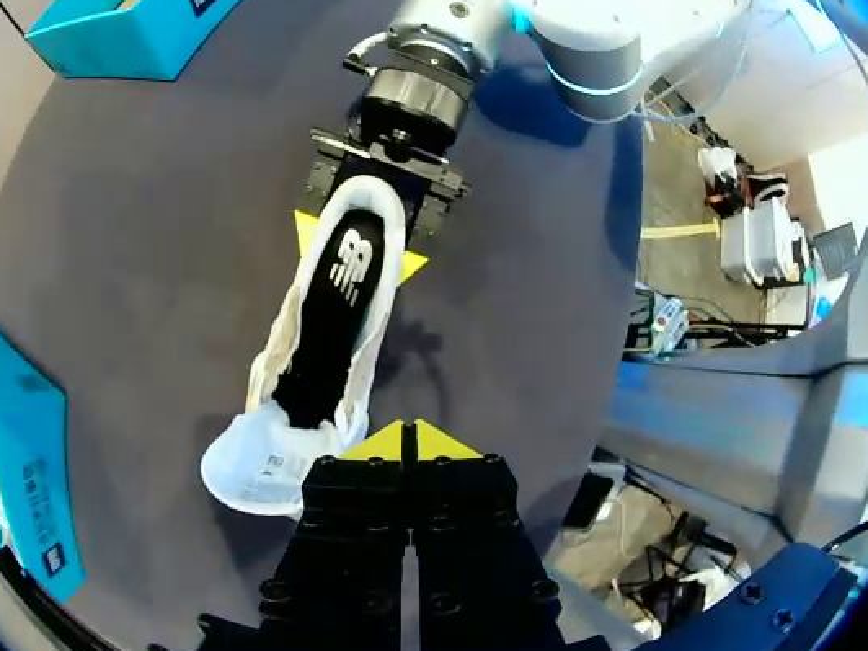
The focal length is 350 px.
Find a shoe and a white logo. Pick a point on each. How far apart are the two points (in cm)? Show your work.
Shoe: at (318, 310), depth ≈ 27.8 cm
White logo: at (354, 253), depth ≈ 28.5 cm
Difference across the image ≈ 5.6 cm
Depth difference = 28.5 - 27.8 = 0.7 cm
Straight-line distance = sqrt(difference across the image^2 + depth difference^2) = sqrt(5.6^2 + 0.7^2) = 5.6 cm
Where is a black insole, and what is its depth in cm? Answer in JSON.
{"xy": [343, 283], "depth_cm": 28.3}
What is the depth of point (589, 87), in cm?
24.5
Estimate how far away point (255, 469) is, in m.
0.166
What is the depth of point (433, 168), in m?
0.253
